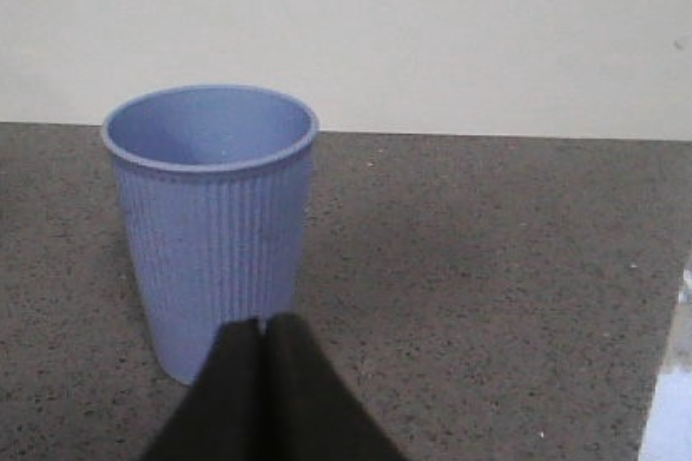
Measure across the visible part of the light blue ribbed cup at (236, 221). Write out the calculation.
Physical span: about 6.7 cm
Endpoints: (130, 247), (304, 206)
Apparent span = sqrt((304 - 130)^2 + (247 - 206)^2) = 179 px
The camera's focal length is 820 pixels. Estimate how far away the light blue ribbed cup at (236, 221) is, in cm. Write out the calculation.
Depth = focal length * physical span / apparent span = 820 * 6.7 / 179 = 30.7 cm
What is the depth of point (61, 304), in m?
0.386
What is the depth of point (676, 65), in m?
0.516
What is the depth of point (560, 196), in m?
0.475
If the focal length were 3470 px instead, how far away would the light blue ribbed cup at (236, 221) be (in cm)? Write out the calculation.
Depth = focal length * physical span / apparent span = 3470 * 6.7 / 179 = 129.9 cm
